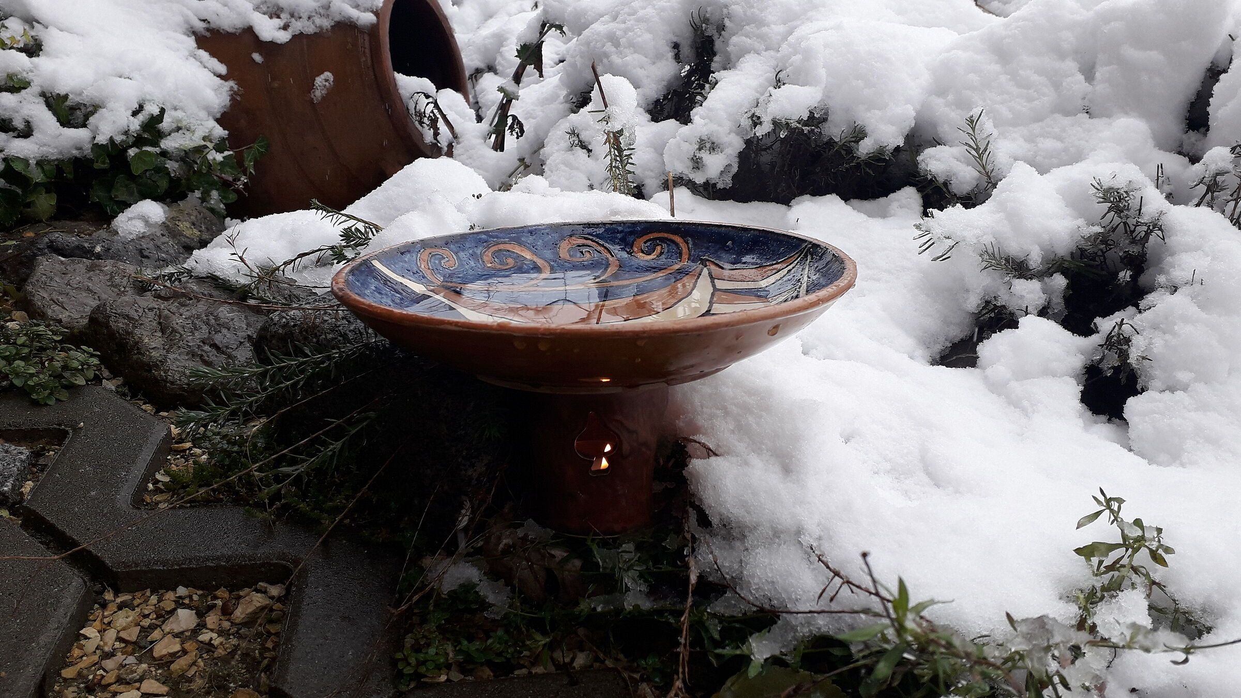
Q: Is the blue glazed bowl more than 11 inches from where the picture was taken?
A: Yep
Q: how far apart the blue glazed bowl located at (593, 298) and the brown pedestal base located at (594, 458)
Reply in plain English.
A: Straight line: 4.3 inches.
Q: Checking: how far is the surface at (314, 385) from my camera right now? Reply in plain English.
A: 26.1 inches or so.
